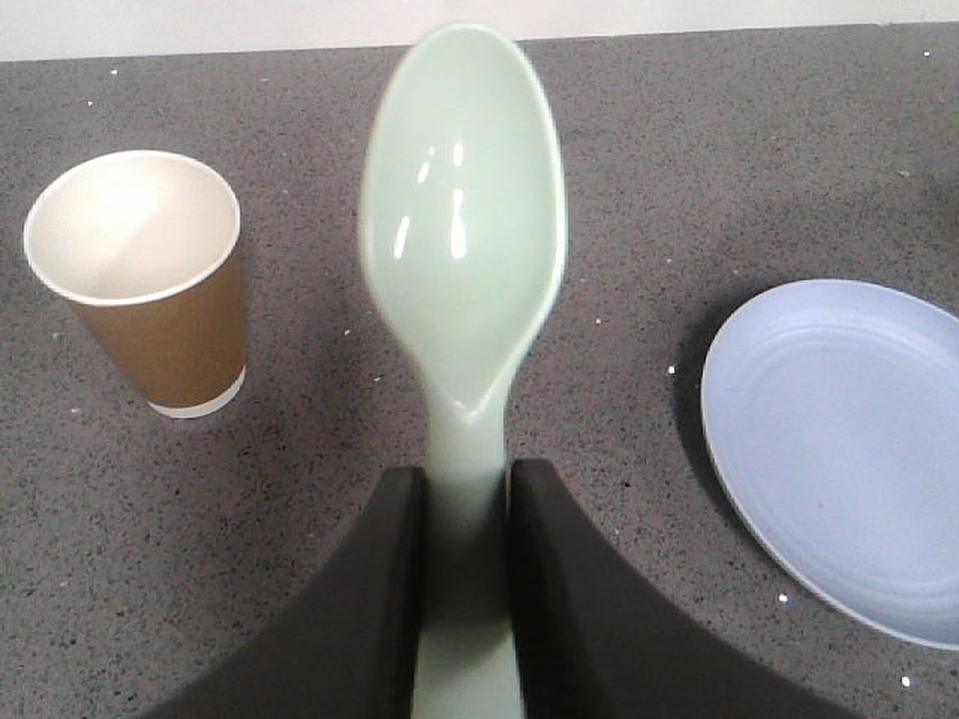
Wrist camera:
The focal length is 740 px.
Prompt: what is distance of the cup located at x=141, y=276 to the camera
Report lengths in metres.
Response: Around 0.374m.

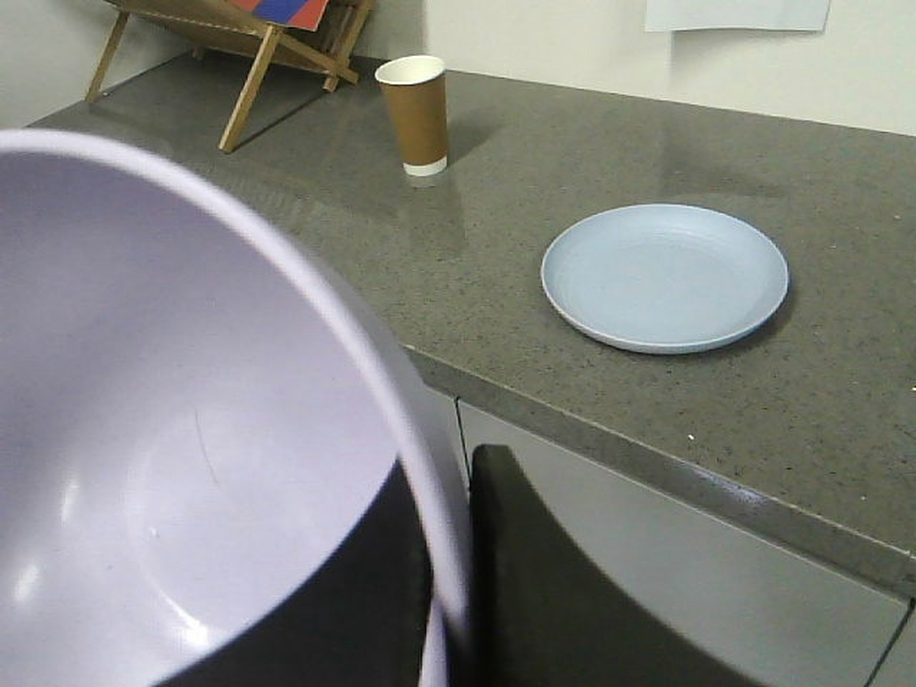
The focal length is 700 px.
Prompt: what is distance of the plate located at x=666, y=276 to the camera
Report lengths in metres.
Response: Around 0.699m.

